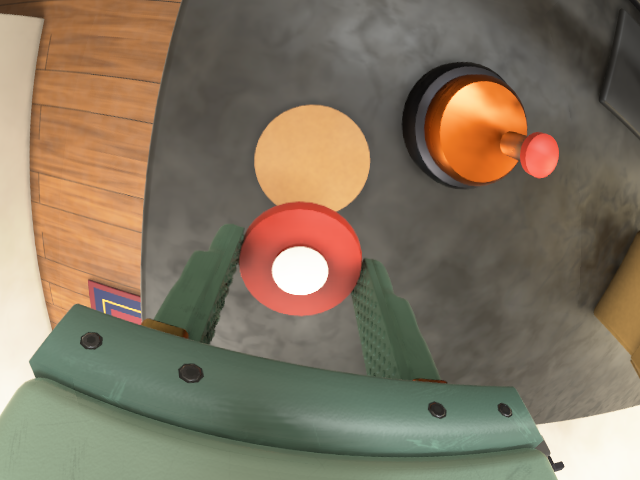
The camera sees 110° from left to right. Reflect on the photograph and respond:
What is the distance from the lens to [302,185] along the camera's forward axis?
0.259m

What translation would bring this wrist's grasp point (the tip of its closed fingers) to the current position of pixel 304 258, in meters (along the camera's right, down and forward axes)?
(0.003, -0.002, -0.013)

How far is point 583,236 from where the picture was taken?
298mm

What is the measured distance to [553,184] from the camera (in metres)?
0.270

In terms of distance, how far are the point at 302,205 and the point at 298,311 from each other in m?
0.052

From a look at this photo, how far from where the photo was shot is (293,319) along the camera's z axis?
323mm

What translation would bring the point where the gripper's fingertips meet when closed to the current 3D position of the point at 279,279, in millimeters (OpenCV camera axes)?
(-8, 8, -9)

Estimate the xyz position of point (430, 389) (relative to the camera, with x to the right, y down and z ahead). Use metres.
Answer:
(0.025, 0.034, 0.067)

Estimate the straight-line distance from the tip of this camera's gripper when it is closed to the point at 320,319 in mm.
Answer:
186

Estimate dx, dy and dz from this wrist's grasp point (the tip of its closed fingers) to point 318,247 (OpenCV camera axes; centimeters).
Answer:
(0.9, -0.6, -1.1)

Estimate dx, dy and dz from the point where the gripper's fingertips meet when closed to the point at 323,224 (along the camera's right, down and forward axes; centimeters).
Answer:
(1.1, -1.6, -1.5)

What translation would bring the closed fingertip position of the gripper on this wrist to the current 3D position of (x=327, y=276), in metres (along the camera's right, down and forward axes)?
(0.012, 0.007, -0.005)

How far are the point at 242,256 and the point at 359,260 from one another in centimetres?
5.1

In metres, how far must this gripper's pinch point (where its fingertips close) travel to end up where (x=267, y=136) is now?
0.128

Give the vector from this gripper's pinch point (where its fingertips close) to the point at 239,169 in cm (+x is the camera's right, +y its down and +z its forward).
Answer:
(-5.5, -6.6, 10.3)

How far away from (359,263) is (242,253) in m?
0.051

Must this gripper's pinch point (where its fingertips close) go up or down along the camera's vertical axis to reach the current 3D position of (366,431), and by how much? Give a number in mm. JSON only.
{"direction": "down", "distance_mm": 25}

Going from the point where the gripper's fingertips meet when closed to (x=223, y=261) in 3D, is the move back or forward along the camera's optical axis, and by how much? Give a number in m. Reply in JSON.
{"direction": "back", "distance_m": 0.038}

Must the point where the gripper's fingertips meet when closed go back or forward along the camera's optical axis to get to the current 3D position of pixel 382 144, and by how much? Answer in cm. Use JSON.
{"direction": "forward", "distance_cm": 9.9}

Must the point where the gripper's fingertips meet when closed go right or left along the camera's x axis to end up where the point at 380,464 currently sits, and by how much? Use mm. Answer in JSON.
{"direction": "right", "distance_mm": 19}
